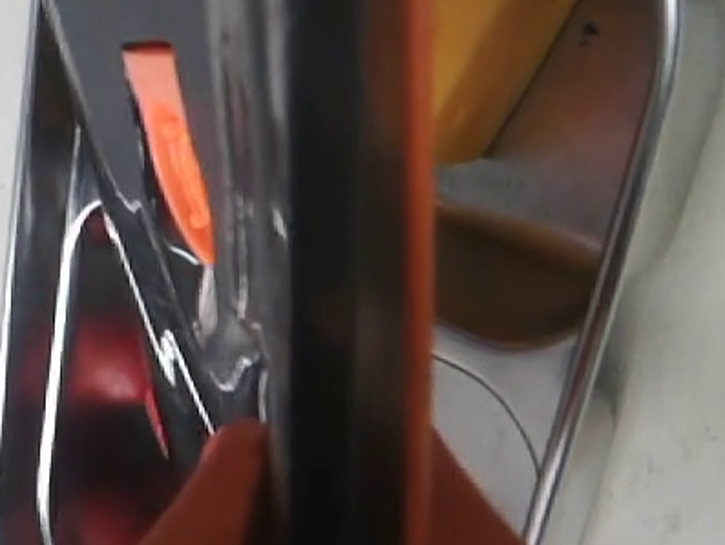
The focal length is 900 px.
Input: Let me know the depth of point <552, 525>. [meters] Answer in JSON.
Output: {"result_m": 0.197}
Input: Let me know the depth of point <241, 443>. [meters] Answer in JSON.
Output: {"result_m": 0.107}
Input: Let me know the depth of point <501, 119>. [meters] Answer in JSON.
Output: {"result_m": 0.191}
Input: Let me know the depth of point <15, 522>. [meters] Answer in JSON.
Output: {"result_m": 0.246}
